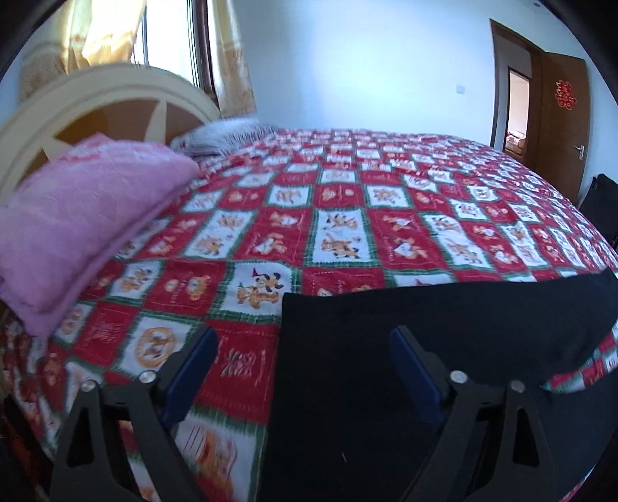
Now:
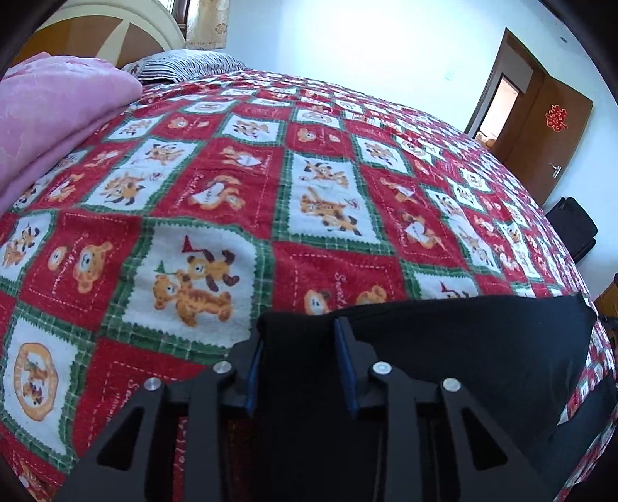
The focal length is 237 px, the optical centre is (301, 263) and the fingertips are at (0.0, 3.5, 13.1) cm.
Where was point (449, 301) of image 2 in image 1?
[417, 289]
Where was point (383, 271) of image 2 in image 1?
[370, 276]
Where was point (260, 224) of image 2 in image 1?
[296, 260]
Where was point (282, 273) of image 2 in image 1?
[306, 281]
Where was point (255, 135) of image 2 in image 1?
[292, 201]
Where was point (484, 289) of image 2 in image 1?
[461, 279]
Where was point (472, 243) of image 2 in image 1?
[460, 248]
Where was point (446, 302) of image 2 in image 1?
[414, 289]
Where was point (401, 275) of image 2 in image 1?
[382, 278]
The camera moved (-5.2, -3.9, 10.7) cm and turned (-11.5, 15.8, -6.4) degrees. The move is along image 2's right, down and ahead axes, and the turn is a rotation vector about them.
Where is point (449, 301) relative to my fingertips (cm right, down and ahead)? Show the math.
Match in image 1: (417, 289)
Lens distortion: too large to triangulate
Depth ~ 14.6 cm
Right of the camera ~ 10.7 cm
Down from the camera ~ 2.8 cm
Offset = (right, down, depth) - fingertips = (10.7, 2.8, 14.6) - (0.0, 3.5, 13.1) = (10.7, -0.7, 1.5) cm
Is that point where the fingertips would close? no
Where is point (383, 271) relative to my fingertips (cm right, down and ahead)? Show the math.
Match in image 1: (370, 276)
Lens distortion: small
Without the rotation = (370, 276) rotated by (11.5, -15.8, 6.4) degrees = (304, 232)
Shift in x = 304 - 383 = -79 px
Pixels from centre = 304 - 301 = 3 px
Depth = (focal length * move right - pixels from centre * move ahead) / shift = (237 * (-5.2) - 3 * 10.7) / (-79) = (-1232.4 - 32.1) / (-79) = -1264.5 / (-79) = 16.0 cm
Right of the camera ~ 5.7 cm
Down from the camera ~ 0.5 cm
Offset = (right, down, depth) - fingertips = (5.7, 0.5, 16.0) - (0.0, 3.5, 13.1) = (5.7, -3.0, 2.9) cm
Is that point where the fingertips would close? no
